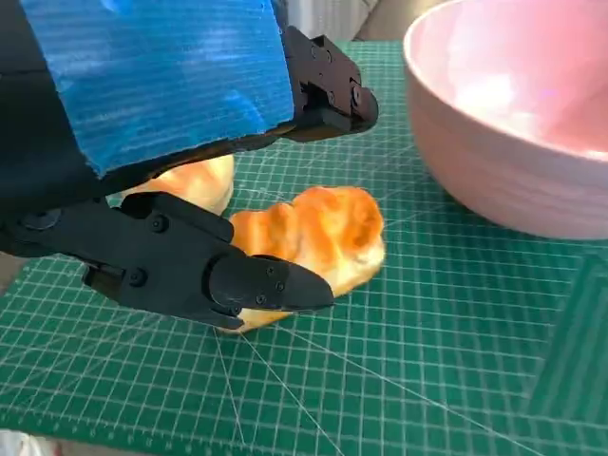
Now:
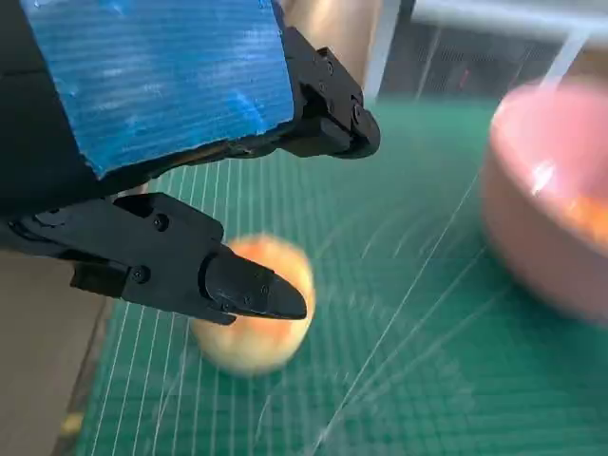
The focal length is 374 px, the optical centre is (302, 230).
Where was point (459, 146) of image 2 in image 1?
hidden
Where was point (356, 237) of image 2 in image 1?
[305, 154]
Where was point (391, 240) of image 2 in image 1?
[338, 159]
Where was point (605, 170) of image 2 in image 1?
[592, 97]
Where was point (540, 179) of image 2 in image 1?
[516, 109]
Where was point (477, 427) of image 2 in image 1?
[346, 311]
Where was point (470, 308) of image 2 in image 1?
[391, 220]
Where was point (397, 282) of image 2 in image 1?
hidden
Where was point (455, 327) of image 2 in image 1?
hidden
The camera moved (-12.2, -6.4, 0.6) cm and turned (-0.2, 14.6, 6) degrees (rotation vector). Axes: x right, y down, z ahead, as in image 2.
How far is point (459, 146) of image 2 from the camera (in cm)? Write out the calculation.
Match in image 1: hidden, so can't triangulate
Estimated depth ≈ 37.8 cm
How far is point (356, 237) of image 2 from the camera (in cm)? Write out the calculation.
Match in image 1: (305, 154)
Lens distortion: small
Without the rotation = (305, 154) rotated by (0.2, -14.6, -6) degrees = (199, 155)
Parallax in x = 199 − 356 = -157 px
Pixels from centre = 199 − 302 = -103 px
Depth = (focal length × move right − pixels from centre × move ahead) / parallax = (374 × (-12.2) − (-103) × 0.6) / (-157) = (-4562.8 − (-61.8)) / (-157) = -4501 / (-157) = 28.7 cm
